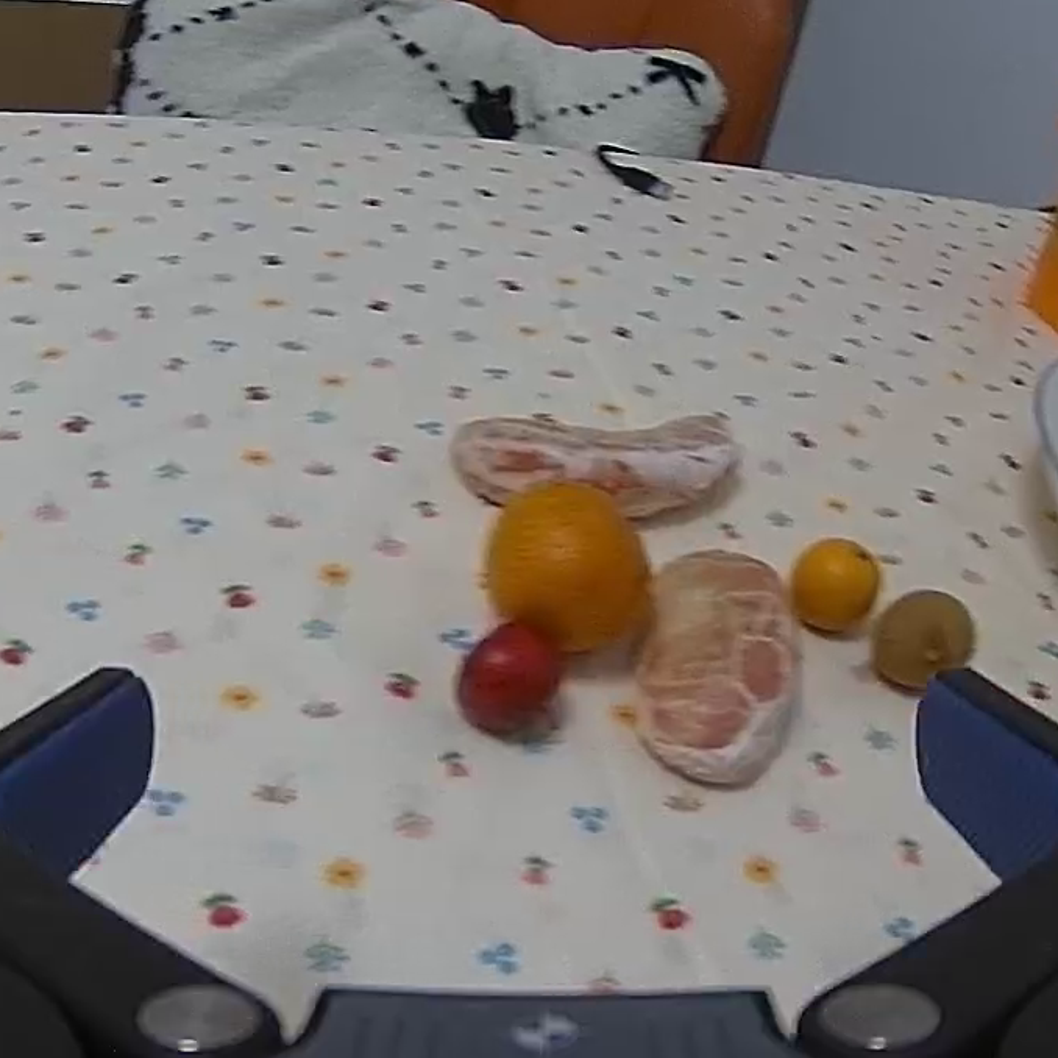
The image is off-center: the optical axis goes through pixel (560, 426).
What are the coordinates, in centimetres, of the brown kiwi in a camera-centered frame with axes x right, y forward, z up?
(9.7, 28.0, -5.9)
